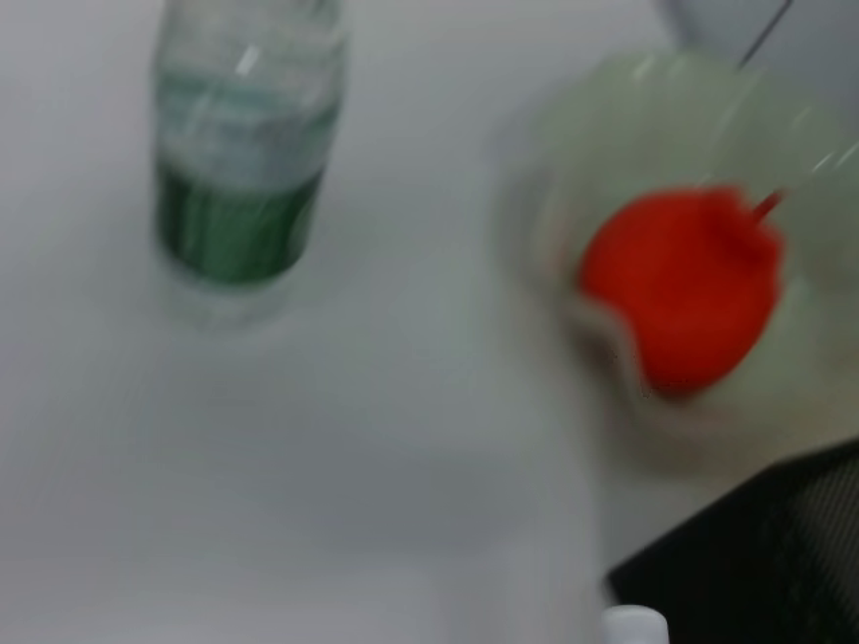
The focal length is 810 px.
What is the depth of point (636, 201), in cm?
36.6
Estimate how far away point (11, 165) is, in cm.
34.1
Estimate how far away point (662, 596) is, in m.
0.285
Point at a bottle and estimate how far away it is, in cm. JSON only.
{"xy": [248, 70], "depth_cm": 23.5}
